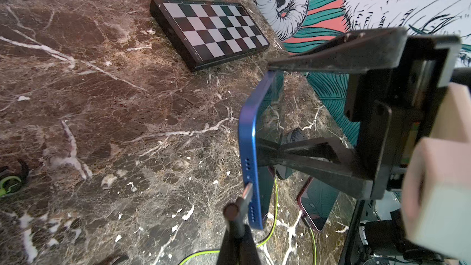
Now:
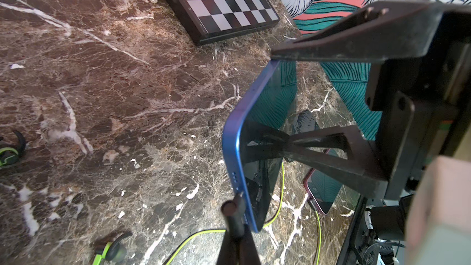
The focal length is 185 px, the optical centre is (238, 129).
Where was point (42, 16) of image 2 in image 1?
[49, 51]
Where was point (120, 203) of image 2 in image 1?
[117, 227]
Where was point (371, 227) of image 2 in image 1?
[366, 243]
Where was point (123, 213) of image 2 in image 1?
[120, 237]
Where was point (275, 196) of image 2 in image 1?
[269, 214]
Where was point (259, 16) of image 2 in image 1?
[250, 42]
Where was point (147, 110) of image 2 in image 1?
[144, 135]
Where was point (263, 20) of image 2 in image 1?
[254, 45]
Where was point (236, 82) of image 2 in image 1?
[229, 104]
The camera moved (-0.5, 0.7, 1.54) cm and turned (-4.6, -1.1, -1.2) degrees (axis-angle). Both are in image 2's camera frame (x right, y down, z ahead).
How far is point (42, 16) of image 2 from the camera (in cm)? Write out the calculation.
Same point in image 1: (49, 51)
Lens distortion: small, but non-square pixels can throw off triangulation
Depth by eye ≈ 21.4 cm
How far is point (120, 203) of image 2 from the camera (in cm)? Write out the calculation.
Same point in image 1: (117, 227)
Lens distortion: small, but non-square pixels can throw off triangulation
Depth by eye ≈ 19.3 cm
